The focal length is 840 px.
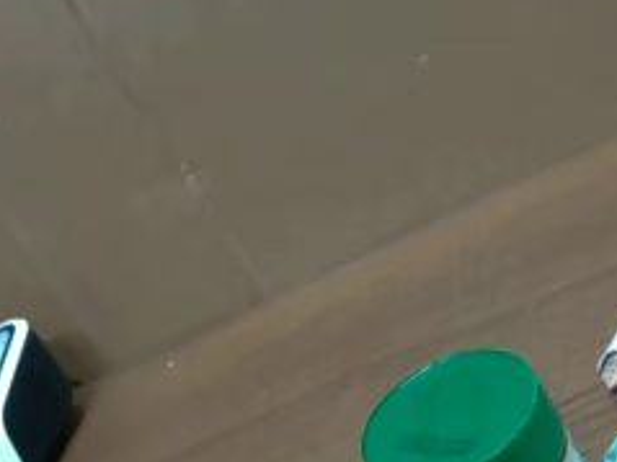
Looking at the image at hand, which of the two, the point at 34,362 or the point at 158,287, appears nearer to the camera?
the point at 34,362

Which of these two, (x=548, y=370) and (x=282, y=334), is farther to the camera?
(x=282, y=334)

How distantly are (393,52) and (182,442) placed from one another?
300 millimetres

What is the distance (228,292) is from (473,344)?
26.5cm

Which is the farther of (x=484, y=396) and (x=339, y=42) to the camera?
(x=339, y=42)

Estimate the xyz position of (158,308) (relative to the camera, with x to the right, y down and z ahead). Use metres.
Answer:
(-0.122, 0.064, 0.689)

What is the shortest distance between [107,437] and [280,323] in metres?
0.149

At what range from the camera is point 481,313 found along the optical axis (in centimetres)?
48.6

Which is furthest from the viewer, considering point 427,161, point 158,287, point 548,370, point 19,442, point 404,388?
point 158,287

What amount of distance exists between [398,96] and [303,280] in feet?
0.537

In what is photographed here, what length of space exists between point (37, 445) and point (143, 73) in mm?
273

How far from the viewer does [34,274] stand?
0.684 meters

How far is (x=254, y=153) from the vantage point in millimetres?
626

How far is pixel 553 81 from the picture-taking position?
58.6cm

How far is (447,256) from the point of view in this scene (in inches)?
22.46

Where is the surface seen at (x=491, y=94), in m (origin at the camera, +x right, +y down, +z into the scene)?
(0.130, -0.096, 0.594)

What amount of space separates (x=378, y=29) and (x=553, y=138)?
0.490 feet

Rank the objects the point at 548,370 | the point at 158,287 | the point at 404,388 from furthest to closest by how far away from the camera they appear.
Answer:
the point at 158,287 > the point at 548,370 > the point at 404,388

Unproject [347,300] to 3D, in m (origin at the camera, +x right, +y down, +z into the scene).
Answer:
(0.028, 0.050, 0.591)

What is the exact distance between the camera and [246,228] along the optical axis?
0.652 meters

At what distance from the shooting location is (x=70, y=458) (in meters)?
0.603

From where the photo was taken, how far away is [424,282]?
0.555 meters

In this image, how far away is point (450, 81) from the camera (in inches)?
23.28
